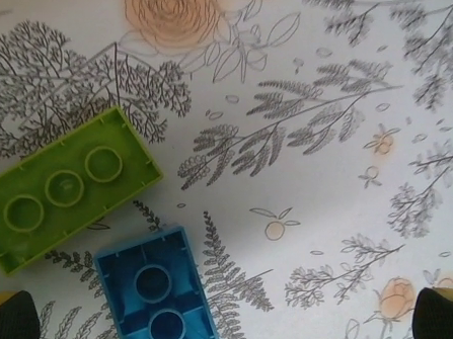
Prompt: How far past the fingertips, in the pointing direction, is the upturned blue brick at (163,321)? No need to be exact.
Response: 0.03 m

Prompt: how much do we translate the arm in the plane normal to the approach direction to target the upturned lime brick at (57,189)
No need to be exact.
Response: 0.06 m to the left and 0.00 m up

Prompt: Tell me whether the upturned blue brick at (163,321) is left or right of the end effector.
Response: Left

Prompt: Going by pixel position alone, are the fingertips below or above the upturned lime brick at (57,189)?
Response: Below

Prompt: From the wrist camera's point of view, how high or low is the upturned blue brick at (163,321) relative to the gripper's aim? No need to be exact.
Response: 0.04 m down

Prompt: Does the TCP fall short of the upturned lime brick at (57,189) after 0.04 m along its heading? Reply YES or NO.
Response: YES

